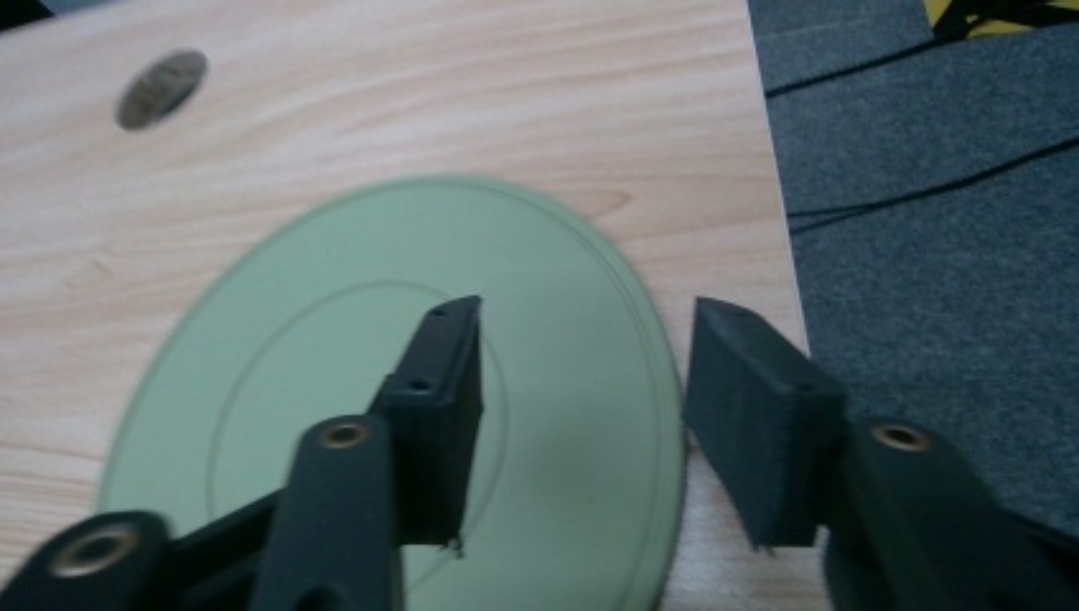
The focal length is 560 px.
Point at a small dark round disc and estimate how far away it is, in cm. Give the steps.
Location: (159, 87)
Edges: (122, 127), (197, 51)
Size in the image = √((197 - 122)² + (127 - 51)²) = 107 px
Actual size ≈ 4.9 cm
Distance = focal length × actual size / size in the image = 560 × 4.9 / 107 = 25.6 cm
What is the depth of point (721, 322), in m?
0.086
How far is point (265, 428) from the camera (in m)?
0.146
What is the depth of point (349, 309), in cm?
15.6
